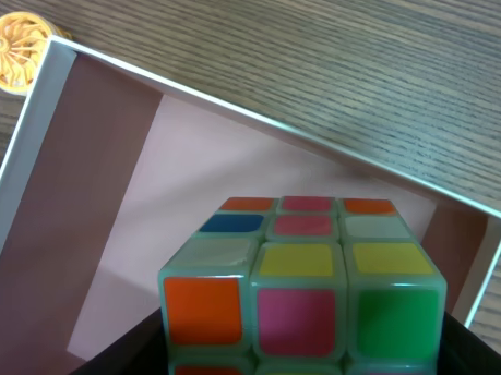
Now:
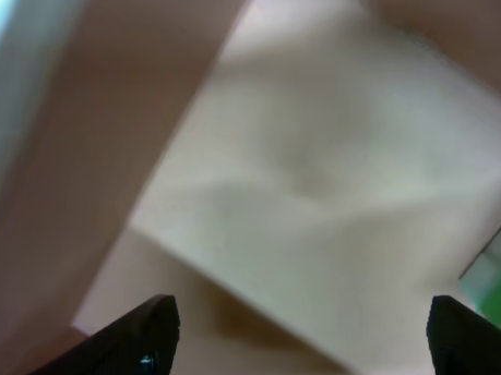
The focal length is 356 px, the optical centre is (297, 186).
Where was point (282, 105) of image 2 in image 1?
[138, 218]
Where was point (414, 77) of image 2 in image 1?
[207, 188]
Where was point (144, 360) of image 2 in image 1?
on the gripper
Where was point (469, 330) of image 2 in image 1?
on the gripper
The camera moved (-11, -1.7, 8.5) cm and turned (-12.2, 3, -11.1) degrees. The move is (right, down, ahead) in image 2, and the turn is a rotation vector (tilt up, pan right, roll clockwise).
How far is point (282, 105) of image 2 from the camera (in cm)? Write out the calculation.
Same point in image 1: (138, 218)
Lens distortion: small
Corrected for the turn = (138, 218) rotated by (12.2, -3, 11.1) degrees = (117, 108)
Parallax in x = 117 - 282 = -165 px
Pixels from centre = 117 - 297 = -180 px
Depth = (focal length · move right - pixels from centre · move ahead) / parallax = (356 · (-11) - (-180) · 8.5) / (-165) = (-3916 - (-1530)) / (-165) = -2386 / (-165) = 14.5 cm
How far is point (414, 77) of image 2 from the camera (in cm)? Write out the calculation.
Same point in image 1: (207, 188)
Lens distortion: small
Corrected for the turn = (207, 188) rotated by (12.2, -3, 11.1) degrees = (193, 91)
Parallax in x = 193 - 414 = -221 px
Pixels from centre = 193 - 297 = -104 px
Depth = (focal length · move right - pixels from centre · move ahead) / parallax = (356 · (-11) - (-104) · 8.5) / (-221) = (-3916 - (-884)) / (-221) = -3032 / (-221) = 13.7 cm
